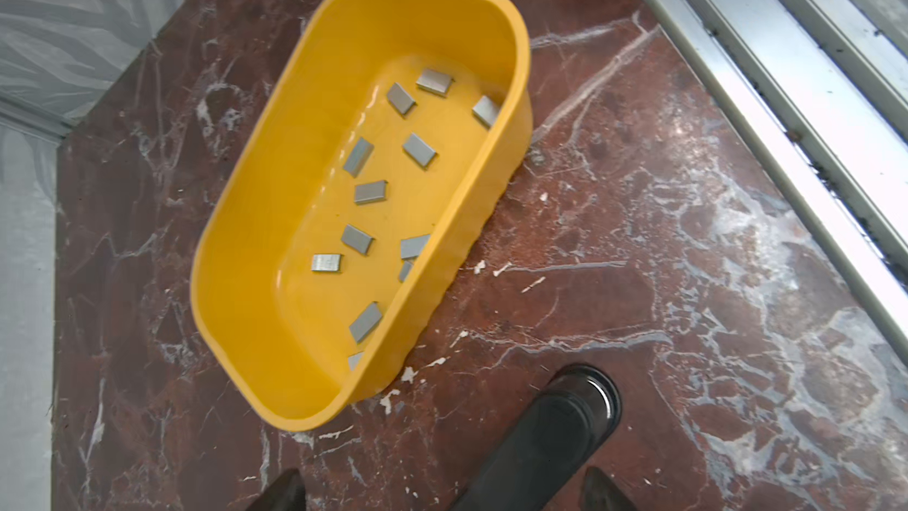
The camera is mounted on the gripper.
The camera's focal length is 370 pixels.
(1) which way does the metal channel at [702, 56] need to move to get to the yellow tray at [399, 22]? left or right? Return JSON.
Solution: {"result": "left"}
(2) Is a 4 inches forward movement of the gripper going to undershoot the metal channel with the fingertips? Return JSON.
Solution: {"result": true}
